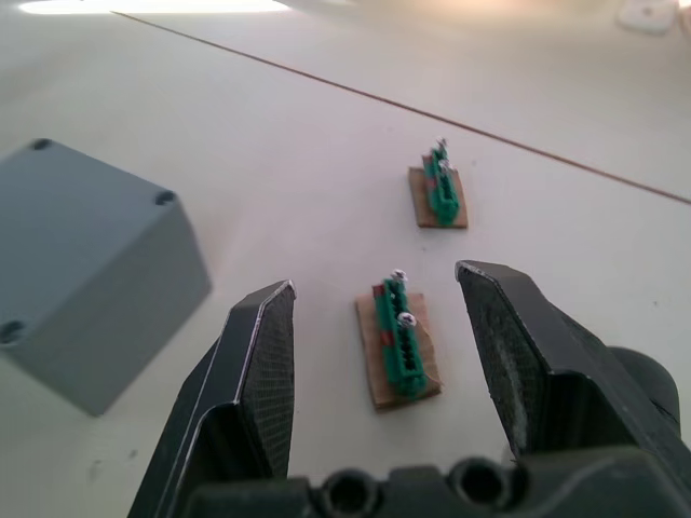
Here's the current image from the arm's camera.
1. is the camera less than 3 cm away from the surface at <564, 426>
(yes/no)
No
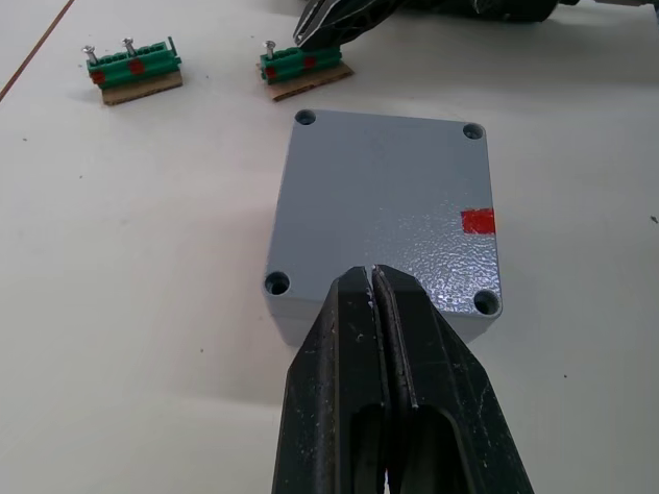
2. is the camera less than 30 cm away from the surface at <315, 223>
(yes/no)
Yes
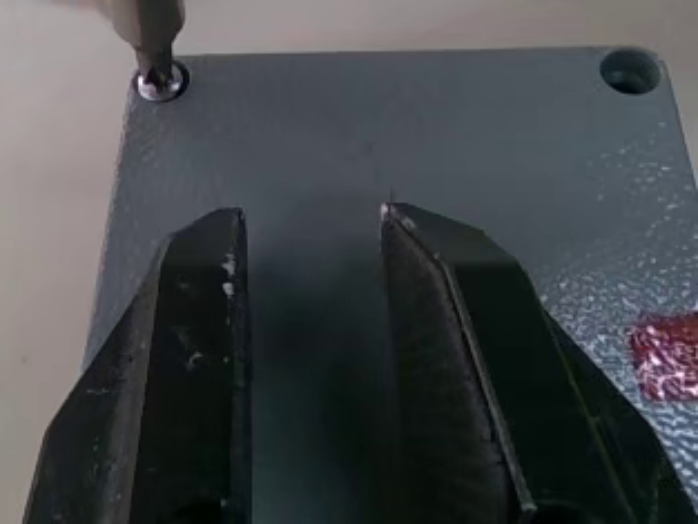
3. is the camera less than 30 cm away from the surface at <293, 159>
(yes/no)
Yes
